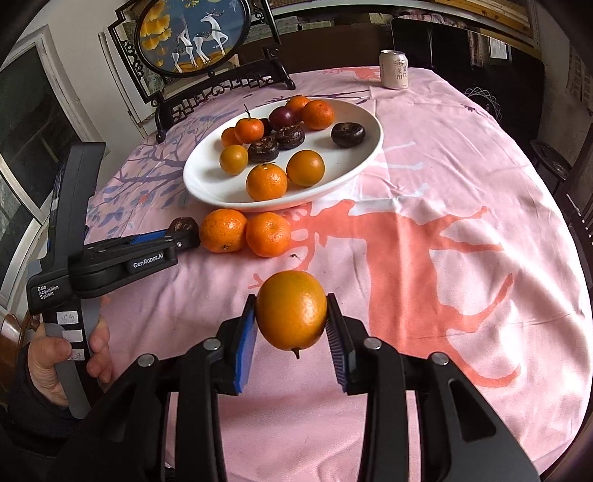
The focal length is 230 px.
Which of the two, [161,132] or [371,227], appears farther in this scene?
[161,132]

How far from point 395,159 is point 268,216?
6.48 inches

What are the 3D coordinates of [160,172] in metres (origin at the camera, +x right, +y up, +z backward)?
(-0.258, 0.131, -0.367)

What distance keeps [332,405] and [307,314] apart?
7.4 centimetres

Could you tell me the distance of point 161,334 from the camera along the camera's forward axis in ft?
0.556

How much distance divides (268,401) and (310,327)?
0.253 feet

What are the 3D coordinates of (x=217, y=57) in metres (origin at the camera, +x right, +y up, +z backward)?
(-0.203, 0.477, -0.428)

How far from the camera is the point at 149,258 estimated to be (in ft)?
0.437

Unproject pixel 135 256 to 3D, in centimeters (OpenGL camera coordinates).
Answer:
(-10.3, -1.0, -12.1)

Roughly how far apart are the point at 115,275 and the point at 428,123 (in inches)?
16.00

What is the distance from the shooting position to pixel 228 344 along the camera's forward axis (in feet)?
0.253

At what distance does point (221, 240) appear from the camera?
18.4cm

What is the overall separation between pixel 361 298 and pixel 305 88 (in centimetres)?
51.5

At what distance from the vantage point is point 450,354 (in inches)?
4.51

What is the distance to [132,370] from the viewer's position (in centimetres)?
5.4

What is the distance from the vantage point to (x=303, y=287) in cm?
10.3

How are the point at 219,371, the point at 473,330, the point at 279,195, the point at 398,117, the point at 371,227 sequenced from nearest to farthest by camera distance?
1. the point at 219,371
2. the point at 473,330
3. the point at 371,227
4. the point at 279,195
5. the point at 398,117

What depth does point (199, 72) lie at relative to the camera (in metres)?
0.441

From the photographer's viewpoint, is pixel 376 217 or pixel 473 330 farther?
pixel 376 217

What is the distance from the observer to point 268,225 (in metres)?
0.183

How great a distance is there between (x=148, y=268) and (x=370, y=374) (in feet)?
0.472

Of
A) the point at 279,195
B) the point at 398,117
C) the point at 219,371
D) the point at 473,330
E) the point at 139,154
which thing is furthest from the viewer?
the point at 139,154

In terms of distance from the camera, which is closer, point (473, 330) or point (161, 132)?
point (473, 330)
